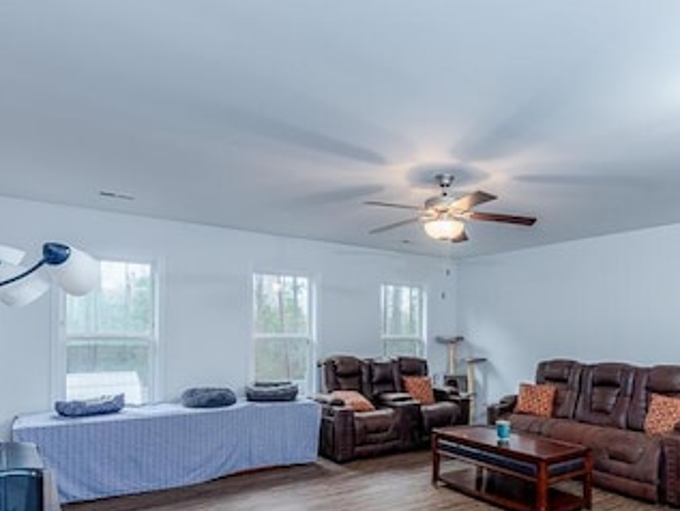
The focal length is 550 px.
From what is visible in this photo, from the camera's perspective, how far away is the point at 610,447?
14.1 ft

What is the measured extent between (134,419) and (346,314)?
301 centimetres

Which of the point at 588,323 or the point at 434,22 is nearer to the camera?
the point at 434,22

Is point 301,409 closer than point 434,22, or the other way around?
point 434,22

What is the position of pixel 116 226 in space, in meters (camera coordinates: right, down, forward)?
(-2.09, -0.23, 5.72)

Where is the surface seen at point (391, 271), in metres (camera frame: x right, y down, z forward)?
(0.75, 0.25, 7.51)

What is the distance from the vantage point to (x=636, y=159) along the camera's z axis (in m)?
3.42

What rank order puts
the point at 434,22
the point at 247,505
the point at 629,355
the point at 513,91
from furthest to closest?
the point at 629,355 > the point at 247,505 > the point at 513,91 > the point at 434,22

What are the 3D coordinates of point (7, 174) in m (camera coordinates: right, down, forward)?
(-2.38, -0.54, 4.52)

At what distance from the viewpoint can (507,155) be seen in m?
3.46

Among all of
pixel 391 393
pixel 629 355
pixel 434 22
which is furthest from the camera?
pixel 391 393

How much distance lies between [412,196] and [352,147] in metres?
1.21

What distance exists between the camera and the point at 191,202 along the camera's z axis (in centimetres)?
513

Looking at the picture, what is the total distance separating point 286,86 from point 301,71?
0.57 ft

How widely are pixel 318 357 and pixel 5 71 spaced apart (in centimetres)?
466

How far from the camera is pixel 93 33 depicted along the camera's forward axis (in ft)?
7.83

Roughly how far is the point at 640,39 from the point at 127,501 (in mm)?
4703

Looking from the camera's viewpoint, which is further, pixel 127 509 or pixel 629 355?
pixel 629 355

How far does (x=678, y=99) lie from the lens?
2.56 meters

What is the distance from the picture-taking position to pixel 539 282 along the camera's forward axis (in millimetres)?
6729

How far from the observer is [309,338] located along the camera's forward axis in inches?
267

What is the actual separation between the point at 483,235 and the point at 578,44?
162 inches

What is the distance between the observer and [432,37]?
2.21 m
